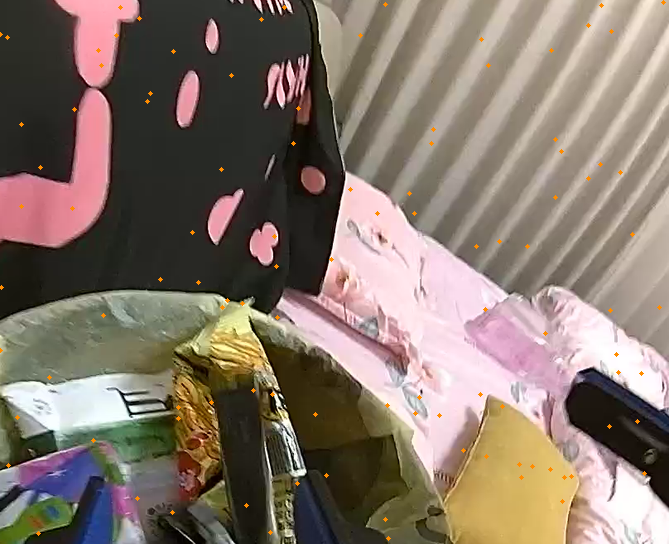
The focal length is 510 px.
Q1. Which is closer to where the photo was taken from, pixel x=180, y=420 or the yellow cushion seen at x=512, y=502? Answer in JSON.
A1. {"answer": "pixel x=180, y=420"}

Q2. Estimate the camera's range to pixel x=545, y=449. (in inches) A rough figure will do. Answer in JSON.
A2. {"answer_in": 33}

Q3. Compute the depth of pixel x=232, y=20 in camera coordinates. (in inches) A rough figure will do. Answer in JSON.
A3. {"answer_in": 16}

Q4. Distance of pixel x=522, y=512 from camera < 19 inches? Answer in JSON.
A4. {"answer": false}

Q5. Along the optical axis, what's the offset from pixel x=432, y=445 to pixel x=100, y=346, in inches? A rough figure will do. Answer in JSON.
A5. {"answer_in": -26}

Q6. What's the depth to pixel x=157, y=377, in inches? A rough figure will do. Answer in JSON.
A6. {"answer_in": 8}

